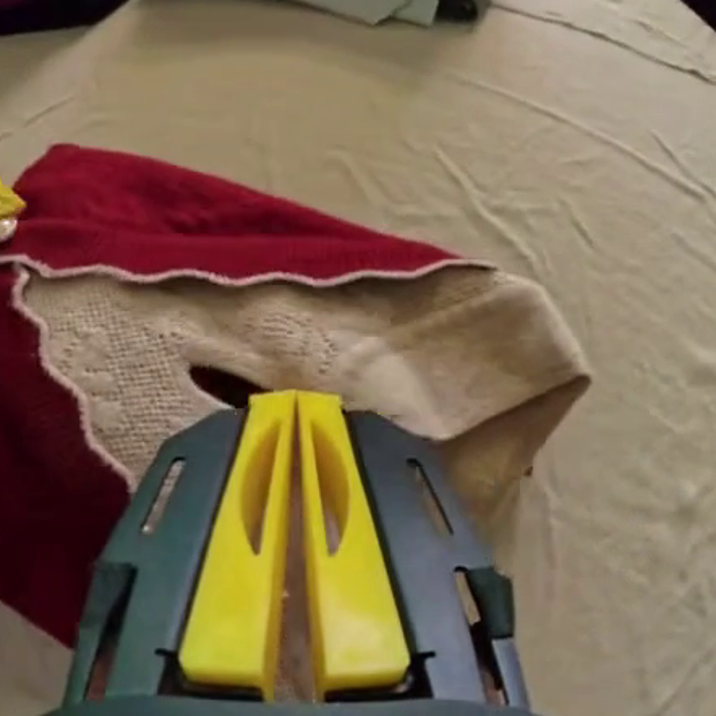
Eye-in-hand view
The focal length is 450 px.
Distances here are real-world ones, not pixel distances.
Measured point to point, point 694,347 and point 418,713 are 35 centimetres apart.
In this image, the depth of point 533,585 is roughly 23 centimetres.
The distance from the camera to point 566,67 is 39 centimetres.
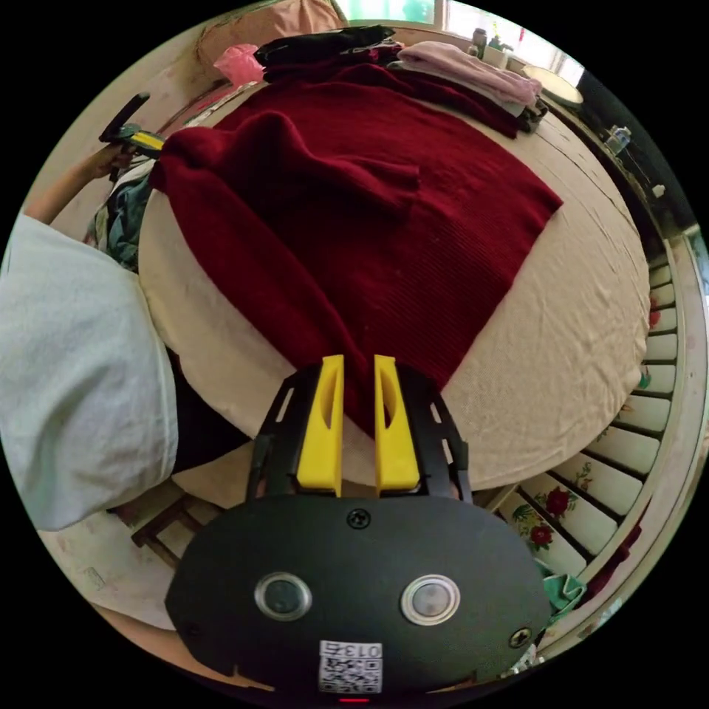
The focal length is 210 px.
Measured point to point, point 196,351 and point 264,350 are 11 centimetres apart.
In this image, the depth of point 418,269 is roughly 18 centimetres.
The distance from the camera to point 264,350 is 21 centimetres.
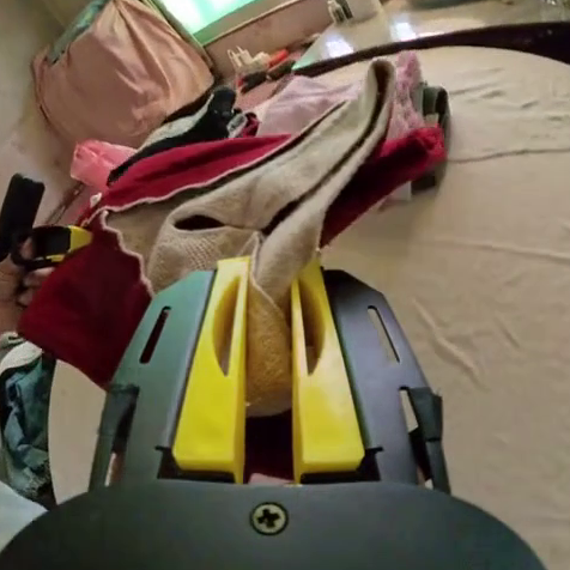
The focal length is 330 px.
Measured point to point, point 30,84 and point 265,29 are 185 centimetres apart.
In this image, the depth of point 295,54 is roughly 146 centimetres.
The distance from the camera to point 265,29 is 152 centimetres.
